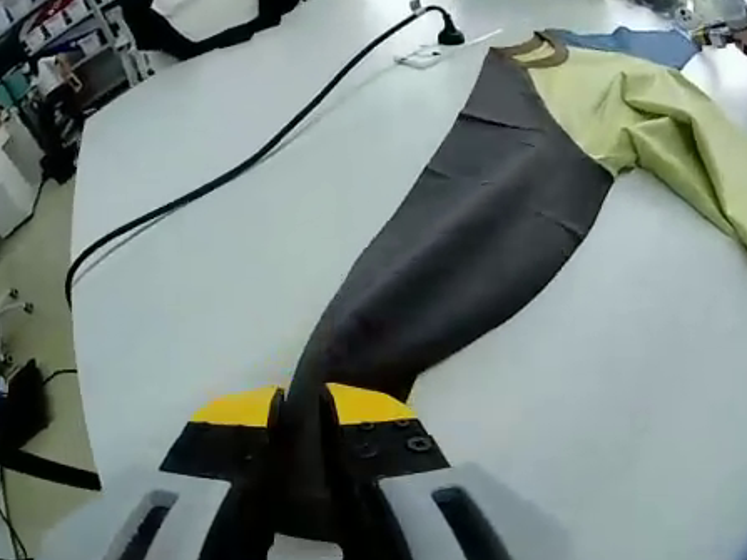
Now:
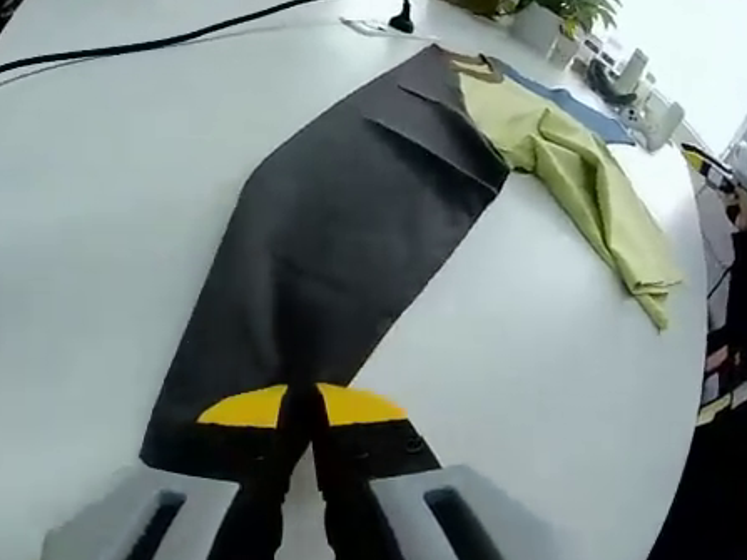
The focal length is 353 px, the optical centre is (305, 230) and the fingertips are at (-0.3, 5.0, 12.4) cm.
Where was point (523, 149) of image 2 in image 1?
[622, 147]
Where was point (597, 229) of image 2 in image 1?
[711, 202]
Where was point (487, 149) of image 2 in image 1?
[591, 166]
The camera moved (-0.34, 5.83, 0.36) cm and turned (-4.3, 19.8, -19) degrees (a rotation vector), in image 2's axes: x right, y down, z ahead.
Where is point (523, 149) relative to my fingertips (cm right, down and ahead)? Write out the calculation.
Same point in image 1: (622, 147)
Lens distortion: too large to triangulate
Depth ≈ 25.3 cm
Right of the camera ≈ 18.6 cm
Down from the camera ≈ -6.9 cm
Offset = (right, down, depth) - fingertips = (18.6, -6.9, 25.3) - (-0.3, 5.0, 12.4) = (18.9, -11.9, 12.9) cm
Is that point where the fingertips would close? no
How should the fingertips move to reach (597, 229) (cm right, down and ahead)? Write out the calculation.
Same point in image 1: (711, 202)
Lens distortion: too large to triangulate
Depth ≈ 21.8 cm
Right of the camera ≈ 24.3 cm
Down from the camera ≈ 0.0 cm
Offset = (right, down, depth) - fingertips = (24.3, 0.0, 21.8) - (-0.3, 5.0, 12.4) = (24.6, -5.0, 9.4) cm
Is that point where the fingertips would close? no
